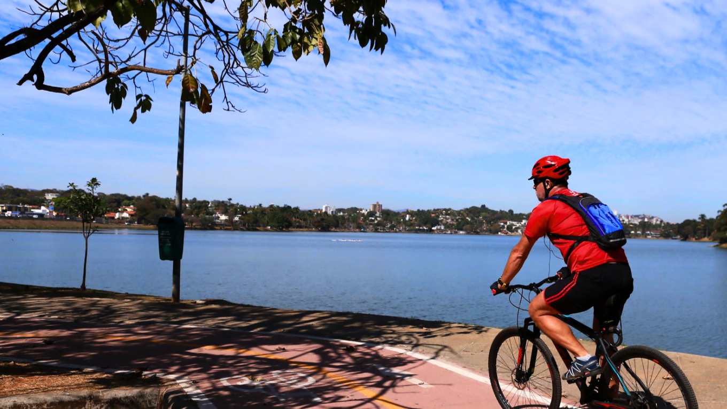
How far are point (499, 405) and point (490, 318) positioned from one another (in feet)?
45.0

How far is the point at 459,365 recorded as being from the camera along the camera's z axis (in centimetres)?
645

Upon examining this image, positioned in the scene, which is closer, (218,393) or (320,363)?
(218,393)

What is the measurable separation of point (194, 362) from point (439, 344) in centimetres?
307

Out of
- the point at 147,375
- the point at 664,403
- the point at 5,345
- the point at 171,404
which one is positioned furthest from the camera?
the point at 5,345

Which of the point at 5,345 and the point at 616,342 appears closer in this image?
the point at 616,342

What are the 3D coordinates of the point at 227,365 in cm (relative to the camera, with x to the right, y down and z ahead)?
(-143, 170, 623)

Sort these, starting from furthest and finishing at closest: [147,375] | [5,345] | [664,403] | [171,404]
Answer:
[5,345] > [147,375] > [171,404] > [664,403]

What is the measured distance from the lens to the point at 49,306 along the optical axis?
34.1ft

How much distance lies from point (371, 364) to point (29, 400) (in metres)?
3.31

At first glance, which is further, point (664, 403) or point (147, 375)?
point (147, 375)

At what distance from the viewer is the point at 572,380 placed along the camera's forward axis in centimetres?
394

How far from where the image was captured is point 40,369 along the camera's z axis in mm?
5605

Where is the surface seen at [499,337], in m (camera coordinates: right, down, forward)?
(1.12, 1.09, 4.86)

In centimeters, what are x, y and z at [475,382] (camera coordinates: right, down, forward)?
(108, 172, 571)

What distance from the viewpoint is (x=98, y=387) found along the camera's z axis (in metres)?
4.84

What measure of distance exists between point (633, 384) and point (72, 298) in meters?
10.8

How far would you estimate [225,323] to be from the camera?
9094mm

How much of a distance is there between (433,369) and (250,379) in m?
1.92

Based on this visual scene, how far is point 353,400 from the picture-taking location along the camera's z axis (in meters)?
5.06

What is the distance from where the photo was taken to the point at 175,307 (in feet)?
35.1

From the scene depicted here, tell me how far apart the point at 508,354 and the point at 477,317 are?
14148 millimetres

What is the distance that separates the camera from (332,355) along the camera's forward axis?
22.4 ft
